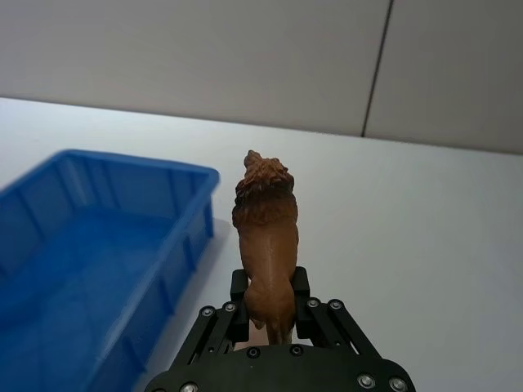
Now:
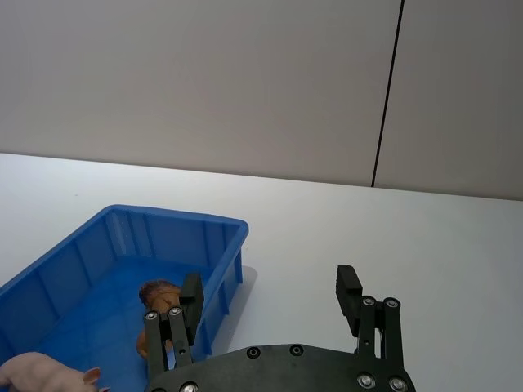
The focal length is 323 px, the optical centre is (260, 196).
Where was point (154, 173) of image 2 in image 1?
[124, 118]
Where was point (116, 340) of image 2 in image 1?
[70, 298]
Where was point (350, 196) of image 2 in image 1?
[338, 146]
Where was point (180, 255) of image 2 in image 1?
[145, 206]
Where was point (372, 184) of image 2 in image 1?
[362, 134]
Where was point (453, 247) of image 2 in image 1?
[445, 203]
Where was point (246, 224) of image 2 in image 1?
[216, 172]
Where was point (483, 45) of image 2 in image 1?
out of view
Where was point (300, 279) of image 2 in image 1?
hidden
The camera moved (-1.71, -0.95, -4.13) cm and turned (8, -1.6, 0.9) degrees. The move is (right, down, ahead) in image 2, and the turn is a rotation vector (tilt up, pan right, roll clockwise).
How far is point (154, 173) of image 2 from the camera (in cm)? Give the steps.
Match in image 1: (124, 118)
Lens distortion: small
Corrected for the turn = (124, 118) rotated by (-8, 1.6, -0.9) degrees = (137, 167)
Disparity in x = 137 − 154 = -17 px
Pixels from centre = 137 − 260 = -123 px
Depth = (focal length × move right − pixels from centre × move ahead) / disparity = (323 × (-1.71) − (-123) × (-4.13)) / (-17) = (-552.33 − 507.99) / (-17) = -1060.32 / (-17) = 62.4 cm
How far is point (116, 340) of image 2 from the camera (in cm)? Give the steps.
Match in image 1: (70, 298)
Lens distortion: small
Corrected for the turn = (70, 298) rotated by (-8, 1.6, -0.9) degrees = (74, 351)
Disparity in x = 74 − 116 = -42 px
Pixels from centre = 74 − 260 = -186 px
Depth = (focal length × move right − pixels from centre × move ahead) / disparity = (323 × (-1.71) − (-186) × (-4.13)) / (-42) = (-552.33 − 768.18) / (-42) = -1320.51 / (-42) = 31.4 cm
